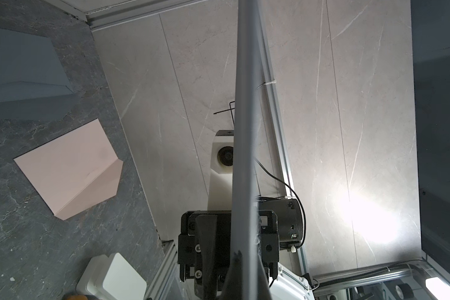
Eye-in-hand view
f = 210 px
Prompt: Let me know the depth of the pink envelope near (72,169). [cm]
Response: Around 42.5 cm.

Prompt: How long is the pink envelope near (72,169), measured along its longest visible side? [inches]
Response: That's around 8.1 in.

